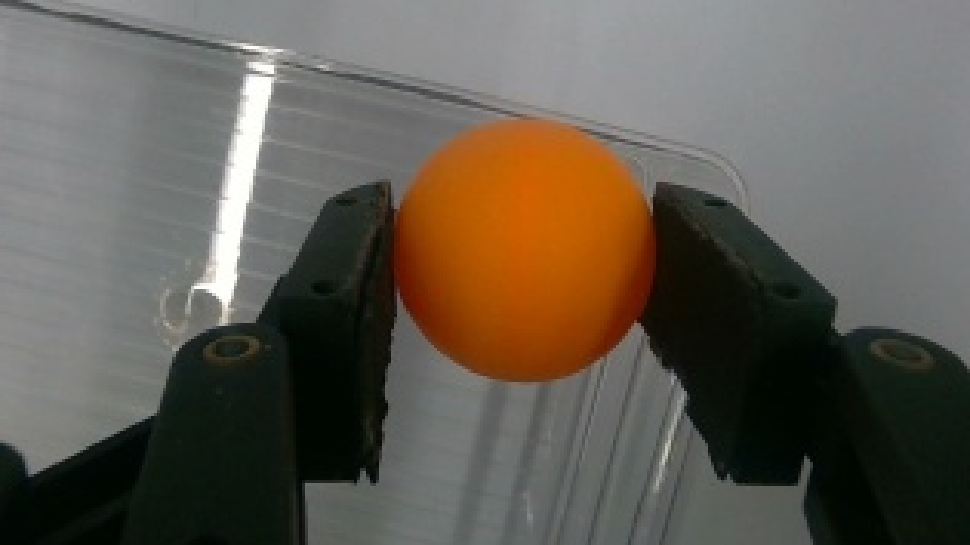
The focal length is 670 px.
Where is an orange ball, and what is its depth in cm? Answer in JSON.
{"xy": [525, 232], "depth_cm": 8.1}
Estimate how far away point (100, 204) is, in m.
0.21
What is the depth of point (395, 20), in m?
0.20
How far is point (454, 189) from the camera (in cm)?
8.7
